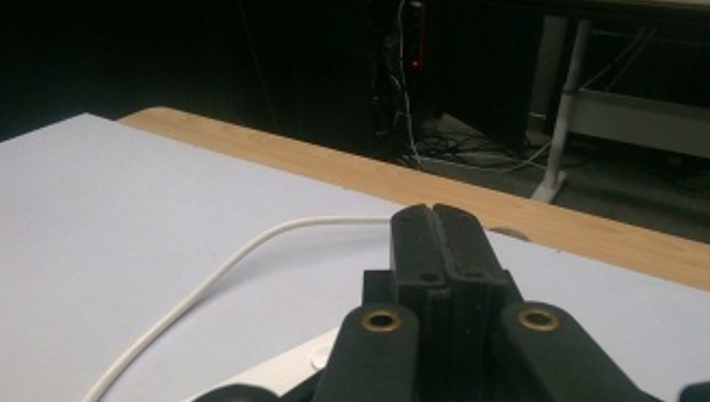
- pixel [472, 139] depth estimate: 216 cm
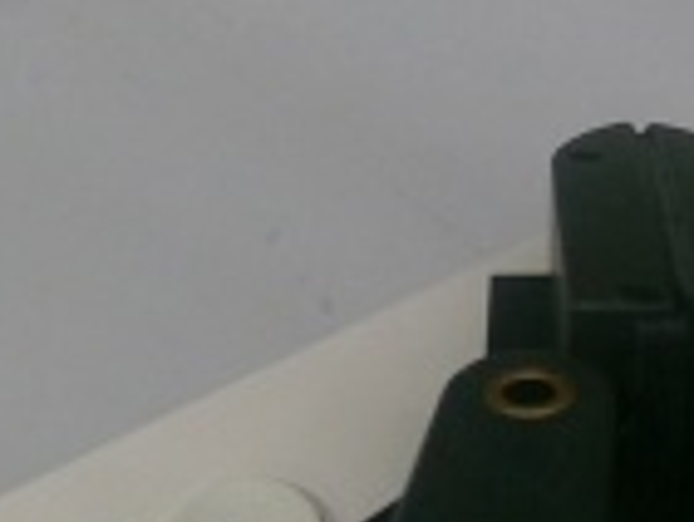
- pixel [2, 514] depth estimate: 10 cm
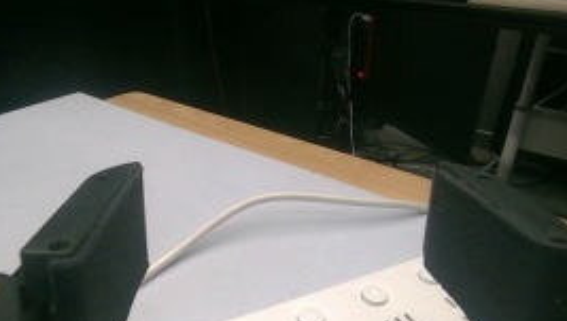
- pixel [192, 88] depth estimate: 154 cm
